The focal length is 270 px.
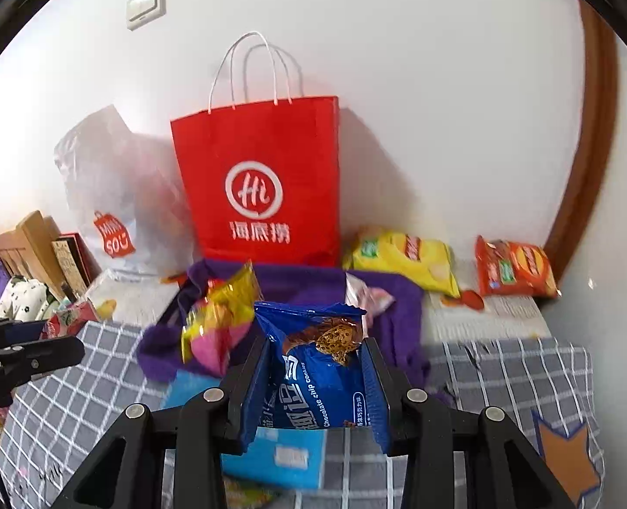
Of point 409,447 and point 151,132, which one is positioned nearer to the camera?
point 409,447

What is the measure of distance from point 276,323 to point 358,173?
1.183 ft

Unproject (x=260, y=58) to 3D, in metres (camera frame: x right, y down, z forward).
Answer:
(-0.079, -0.299, 0.322)

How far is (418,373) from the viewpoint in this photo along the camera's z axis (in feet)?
0.80

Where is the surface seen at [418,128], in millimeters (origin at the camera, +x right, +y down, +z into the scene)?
(160, -198, 363)

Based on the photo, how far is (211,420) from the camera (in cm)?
6.3

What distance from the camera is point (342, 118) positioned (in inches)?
14.69

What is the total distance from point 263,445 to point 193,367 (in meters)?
0.13

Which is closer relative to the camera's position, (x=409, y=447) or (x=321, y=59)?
(x=409, y=447)

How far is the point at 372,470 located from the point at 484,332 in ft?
0.83

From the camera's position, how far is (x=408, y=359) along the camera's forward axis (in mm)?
256

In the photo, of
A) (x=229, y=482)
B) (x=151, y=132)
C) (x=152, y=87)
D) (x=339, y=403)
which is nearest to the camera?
(x=339, y=403)

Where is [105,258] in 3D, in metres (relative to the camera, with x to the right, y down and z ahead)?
(-0.409, -0.002, 0.411)

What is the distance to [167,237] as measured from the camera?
40.5cm

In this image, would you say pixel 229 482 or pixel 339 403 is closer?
pixel 339 403

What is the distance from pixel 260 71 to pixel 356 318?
15.41 inches

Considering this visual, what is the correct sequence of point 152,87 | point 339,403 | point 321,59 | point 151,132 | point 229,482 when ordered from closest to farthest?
point 339,403
point 229,482
point 321,59
point 152,87
point 151,132

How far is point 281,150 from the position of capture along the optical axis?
0.31 meters

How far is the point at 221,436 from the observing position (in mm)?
59

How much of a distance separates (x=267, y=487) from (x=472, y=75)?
562mm

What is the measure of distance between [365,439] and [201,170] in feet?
1.28

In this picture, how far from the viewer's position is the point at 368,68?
1.042 ft

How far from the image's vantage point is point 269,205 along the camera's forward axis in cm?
36.2
